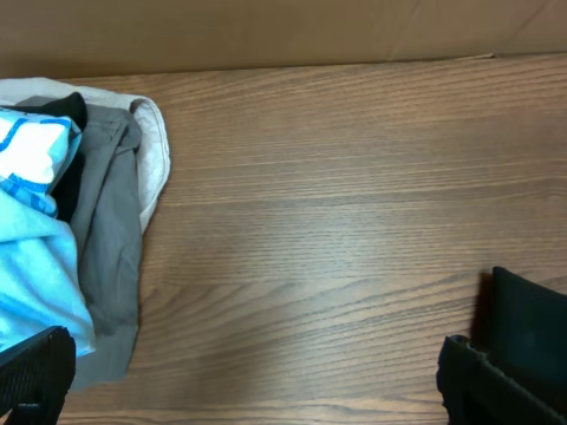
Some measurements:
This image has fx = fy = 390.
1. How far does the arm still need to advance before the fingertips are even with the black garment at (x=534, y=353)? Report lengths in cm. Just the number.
19.2
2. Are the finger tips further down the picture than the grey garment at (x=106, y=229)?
yes
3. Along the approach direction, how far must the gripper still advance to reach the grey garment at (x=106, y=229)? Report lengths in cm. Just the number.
22.9
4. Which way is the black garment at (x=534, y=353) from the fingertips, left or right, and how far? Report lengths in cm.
right by 25.9
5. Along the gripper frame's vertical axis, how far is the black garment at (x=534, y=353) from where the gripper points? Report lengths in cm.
down by 20.2
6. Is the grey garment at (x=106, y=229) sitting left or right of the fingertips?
left
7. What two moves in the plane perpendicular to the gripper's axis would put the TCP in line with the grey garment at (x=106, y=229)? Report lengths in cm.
left by 13.4; down by 9.1
